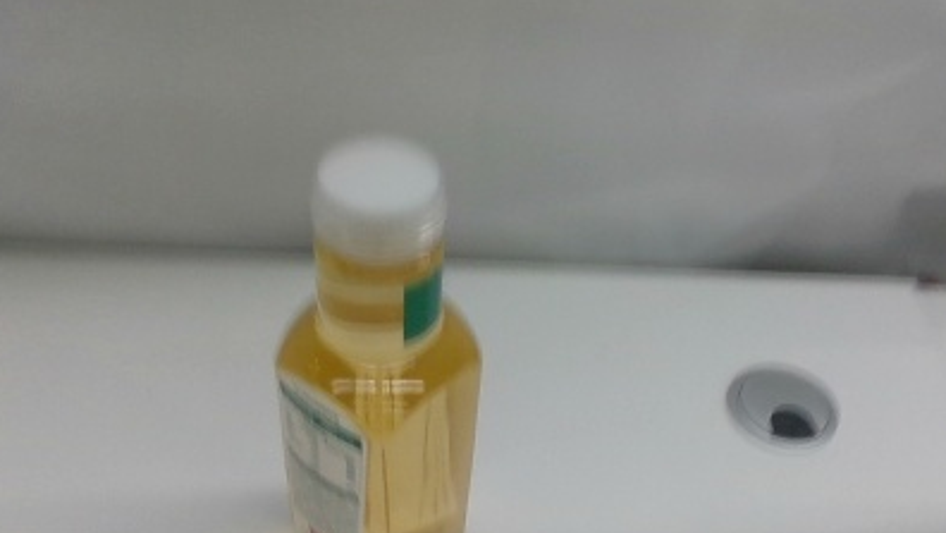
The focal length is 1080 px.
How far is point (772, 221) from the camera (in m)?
0.64
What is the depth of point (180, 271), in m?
0.58
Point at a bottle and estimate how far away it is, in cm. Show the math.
Pixel: (378, 364)
Endpoints: (278, 375), (478, 375)
Apparent size = 478 − 278 = 200 px
True size ≈ 6.8 cm
Distance from the camera = focal length × true size / apparent size = 1080 × 6.8 / 200 = 36.7 cm
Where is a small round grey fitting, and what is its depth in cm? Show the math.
Pixel: (782, 405)
Endpoints: (726, 400), (837, 414)
Apparent size = √((837 − 726)² + (414 − 400)²) = 112 px
True size ≈ 5.7 cm
Distance from the camera = focal length × true size / apparent size = 1080 × 5.7 / 112 = 55.0 cm
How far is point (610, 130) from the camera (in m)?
0.57
